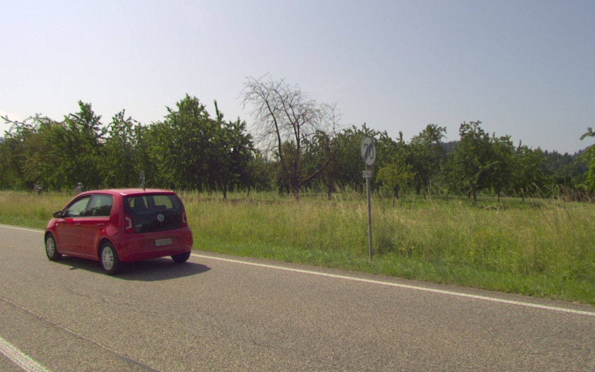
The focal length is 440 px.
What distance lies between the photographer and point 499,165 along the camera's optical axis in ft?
125

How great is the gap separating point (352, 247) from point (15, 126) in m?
55.7

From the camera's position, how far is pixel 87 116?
39.1 meters

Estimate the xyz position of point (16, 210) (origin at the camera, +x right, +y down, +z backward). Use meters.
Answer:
(-15.92, 1.37, -24.41)

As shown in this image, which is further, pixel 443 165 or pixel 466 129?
pixel 443 165

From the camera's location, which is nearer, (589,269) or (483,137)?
(589,269)

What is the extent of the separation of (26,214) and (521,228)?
23286mm

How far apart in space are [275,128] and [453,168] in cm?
1706

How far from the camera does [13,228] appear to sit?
17060 millimetres

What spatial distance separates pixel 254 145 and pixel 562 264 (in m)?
28.1

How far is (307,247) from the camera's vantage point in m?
11.0

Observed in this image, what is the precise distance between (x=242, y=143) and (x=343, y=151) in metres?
10.5

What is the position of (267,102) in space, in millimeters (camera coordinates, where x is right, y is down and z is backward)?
(-2399, -6502, -34931)

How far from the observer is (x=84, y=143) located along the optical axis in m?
39.5

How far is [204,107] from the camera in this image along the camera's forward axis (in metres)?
33.4

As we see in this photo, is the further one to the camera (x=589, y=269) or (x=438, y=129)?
(x=438, y=129)

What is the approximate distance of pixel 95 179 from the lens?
37019mm

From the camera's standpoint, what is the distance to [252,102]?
35.9 meters

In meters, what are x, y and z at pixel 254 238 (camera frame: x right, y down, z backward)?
(-0.70, 0.82, -7.06)

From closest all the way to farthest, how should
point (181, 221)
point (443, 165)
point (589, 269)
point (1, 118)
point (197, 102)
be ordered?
point (181, 221) → point (589, 269) → point (197, 102) → point (443, 165) → point (1, 118)

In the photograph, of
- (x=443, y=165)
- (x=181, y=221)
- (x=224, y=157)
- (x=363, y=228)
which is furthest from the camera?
(x=443, y=165)

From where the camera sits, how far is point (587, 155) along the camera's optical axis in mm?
19566

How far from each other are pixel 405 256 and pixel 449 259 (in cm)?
107
